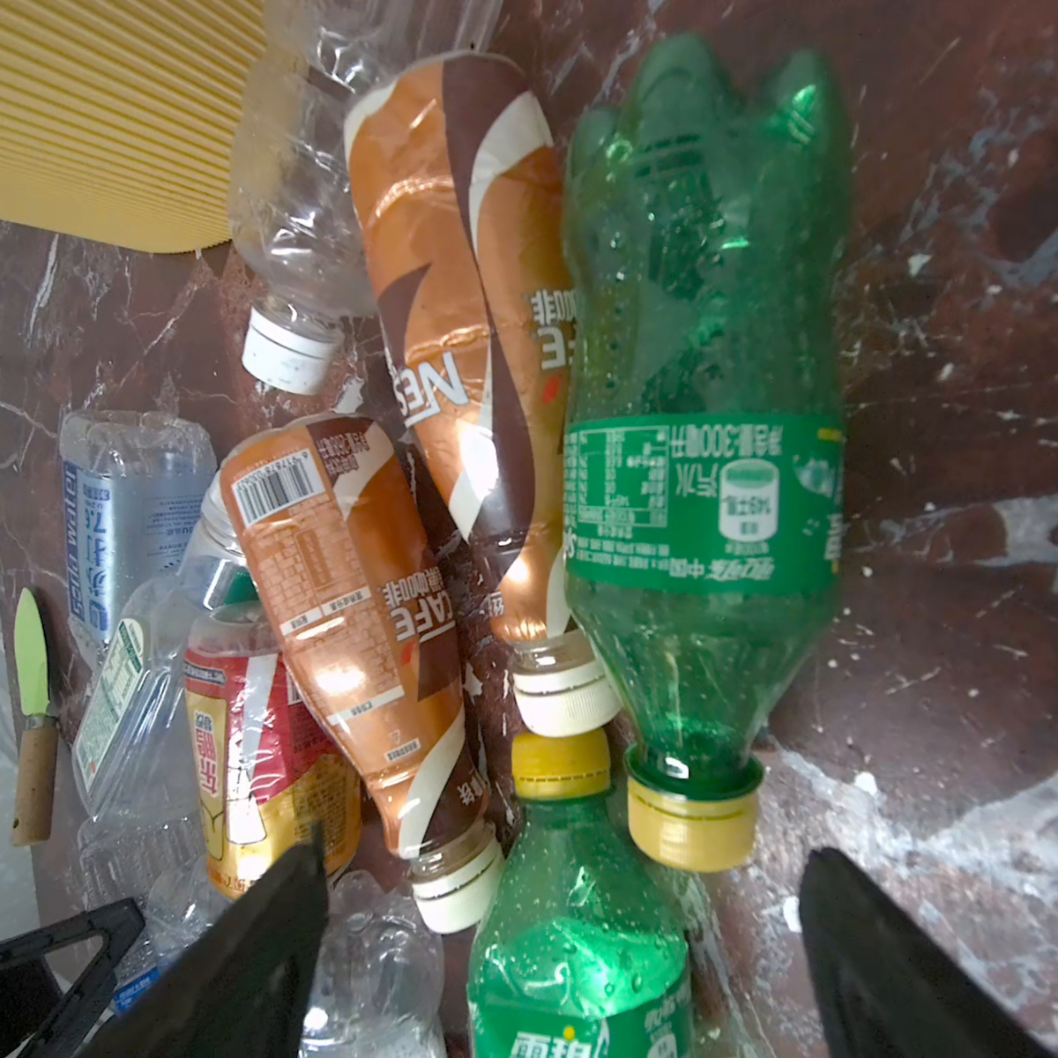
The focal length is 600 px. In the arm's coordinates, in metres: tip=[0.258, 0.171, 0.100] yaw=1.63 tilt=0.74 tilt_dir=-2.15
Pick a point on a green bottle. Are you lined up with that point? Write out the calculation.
Green bottle: at (709, 178)
Going straight down, the gripper lands at: (676, 763)
Gap right in the image ≈ 0.010 m
Gap up in the image ≈ 0.113 m
Image right, in the arm's axes = (cos(yaw), sin(yaw)) = (cos(1.63), sin(1.63)) = (-0.059, 0.998)
Image up, in the arm's axes = (-sin(yaw), cos(yaw)) = (-0.998, -0.059)
Move = gap right · image right + gap up · image up = 0.010 · (-0.059, 0.998) + 0.113 · (-0.998, -0.059) = (-0.113, 0.003) m
Target = tip + move = (0.258, 0.171) + (-0.113, 0.003) = (0.145, 0.174) m
Length of the move = √((-0.113)² + 0.003²) = 0.113 m
Lined up (within 0.02 m)? 0.113 ≥ 0.02, so no
